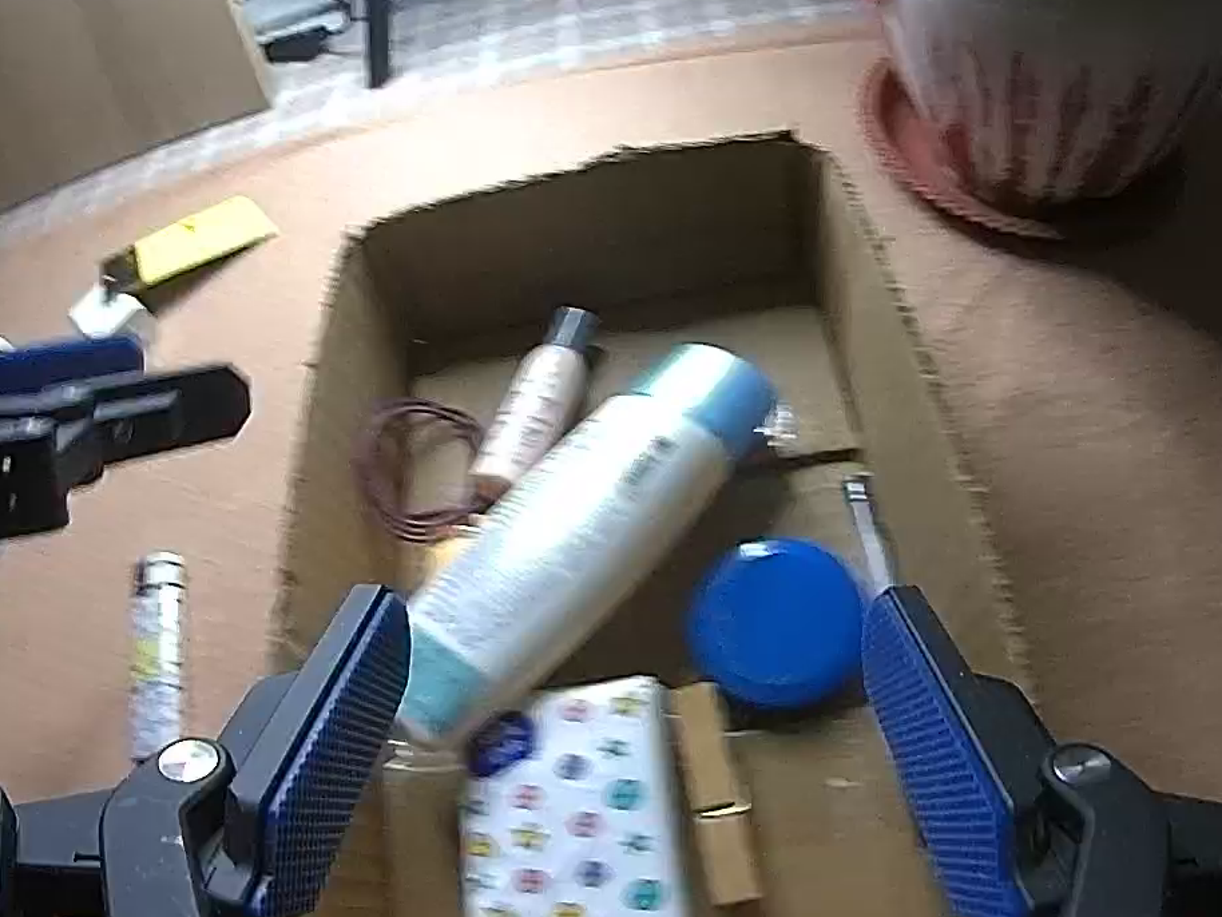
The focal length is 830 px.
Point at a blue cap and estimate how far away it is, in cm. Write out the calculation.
Pixel: (715, 397)
Edge pixels: (664, 358), (759, 423)
Apparent span = √((759 − 664)² + (423 − 358)²) = 115 px
Actual span ≈ 3.6 cm
Distance from the camera = focal length × actual span ÷ apparent span = 830 × 3.6 ÷ 115 = 26.0 cm
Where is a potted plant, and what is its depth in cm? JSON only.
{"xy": [1044, 44], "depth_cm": 21.8}
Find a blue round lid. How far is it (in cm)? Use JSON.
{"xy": [777, 619], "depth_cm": 21.6}
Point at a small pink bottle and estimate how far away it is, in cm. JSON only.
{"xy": [536, 405], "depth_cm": 26.8}
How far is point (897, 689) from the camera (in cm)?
10.0
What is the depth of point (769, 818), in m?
0.199
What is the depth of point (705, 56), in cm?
41.5
